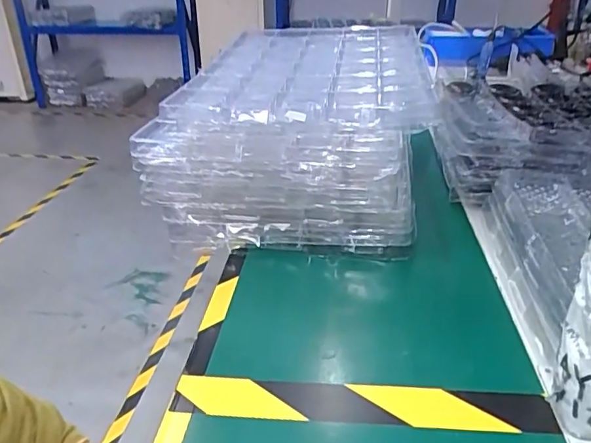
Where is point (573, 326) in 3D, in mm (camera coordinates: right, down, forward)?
(196, 74, 362)

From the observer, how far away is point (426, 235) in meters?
0.734

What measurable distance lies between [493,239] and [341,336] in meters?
0.226

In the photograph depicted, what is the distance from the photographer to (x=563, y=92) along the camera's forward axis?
92.2 cm

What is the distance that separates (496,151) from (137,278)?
1.555m

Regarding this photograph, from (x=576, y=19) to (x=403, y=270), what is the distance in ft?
6.202

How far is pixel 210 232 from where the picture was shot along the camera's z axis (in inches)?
24.99

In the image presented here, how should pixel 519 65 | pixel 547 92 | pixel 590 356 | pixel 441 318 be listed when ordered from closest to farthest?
pixel 590 356
pixel 441 318
pixel 547 92
pixel 519 65

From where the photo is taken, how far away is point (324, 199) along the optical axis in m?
0.585

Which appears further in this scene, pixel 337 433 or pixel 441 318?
pixel 441 318

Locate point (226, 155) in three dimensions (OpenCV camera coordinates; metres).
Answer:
(-0.076, -0.072, 0.563)

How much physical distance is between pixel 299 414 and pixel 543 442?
18.2 cm

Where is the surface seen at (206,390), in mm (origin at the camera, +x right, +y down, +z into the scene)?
(-74, 140, 426)

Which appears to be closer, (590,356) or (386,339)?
(590,356)

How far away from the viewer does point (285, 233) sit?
0.614 m

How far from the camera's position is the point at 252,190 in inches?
23.11

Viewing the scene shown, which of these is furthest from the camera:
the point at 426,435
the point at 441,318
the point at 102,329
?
the point at 102,329

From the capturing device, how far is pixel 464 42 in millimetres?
2005

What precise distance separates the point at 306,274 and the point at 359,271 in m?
0.065

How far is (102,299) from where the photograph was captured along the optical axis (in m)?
1.850

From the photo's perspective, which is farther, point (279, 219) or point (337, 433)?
point (279, 219)

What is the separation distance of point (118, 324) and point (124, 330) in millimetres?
56

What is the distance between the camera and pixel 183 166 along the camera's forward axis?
0.566m
